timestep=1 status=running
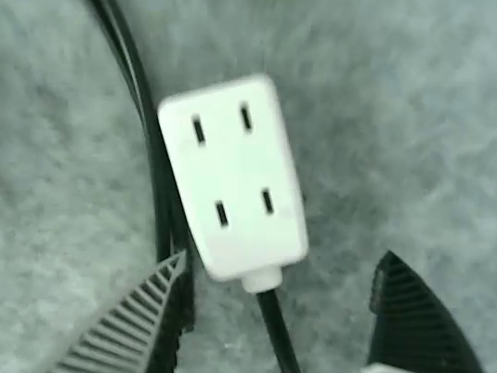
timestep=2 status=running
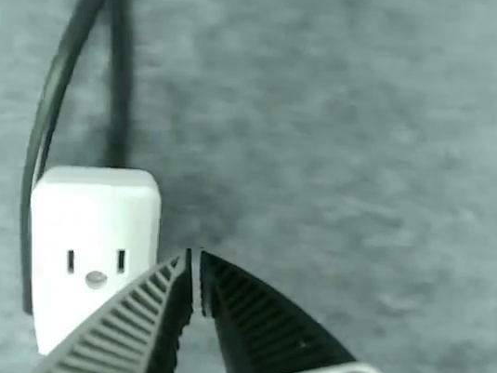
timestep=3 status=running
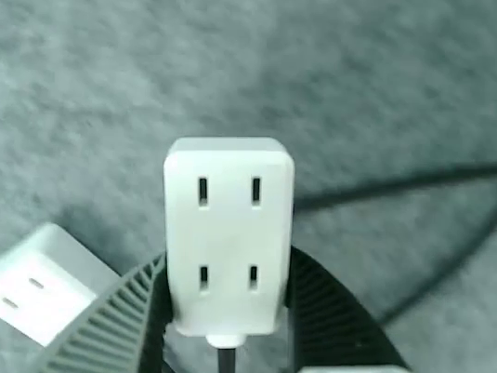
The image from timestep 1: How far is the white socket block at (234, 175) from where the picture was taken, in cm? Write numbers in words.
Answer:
ten centimetres
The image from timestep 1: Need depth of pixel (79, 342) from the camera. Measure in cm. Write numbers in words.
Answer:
eight centimetres
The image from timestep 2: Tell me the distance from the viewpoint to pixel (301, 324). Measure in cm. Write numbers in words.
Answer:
nine centimetres
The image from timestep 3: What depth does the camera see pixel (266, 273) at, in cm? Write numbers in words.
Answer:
eleven centimetres
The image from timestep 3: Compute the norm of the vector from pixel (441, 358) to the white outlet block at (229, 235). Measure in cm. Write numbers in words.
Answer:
thirteen centimetres
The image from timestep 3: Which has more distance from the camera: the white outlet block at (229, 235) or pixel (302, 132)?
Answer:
pixel (302, 132)
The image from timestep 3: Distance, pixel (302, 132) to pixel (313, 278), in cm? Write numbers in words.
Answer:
five centimetres
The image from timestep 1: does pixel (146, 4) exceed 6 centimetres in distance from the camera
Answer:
yes
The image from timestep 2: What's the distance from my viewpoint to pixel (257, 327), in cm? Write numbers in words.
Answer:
nine centimetres
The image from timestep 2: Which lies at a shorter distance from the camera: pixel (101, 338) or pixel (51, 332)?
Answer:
pixel (101, 338)
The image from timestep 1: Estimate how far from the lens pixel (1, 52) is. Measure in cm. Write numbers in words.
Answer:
eleven centimetres
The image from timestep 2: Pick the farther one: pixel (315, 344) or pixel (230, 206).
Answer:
pixel (230, 206)
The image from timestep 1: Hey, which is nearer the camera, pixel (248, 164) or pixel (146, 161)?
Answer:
pixel (248, 164)
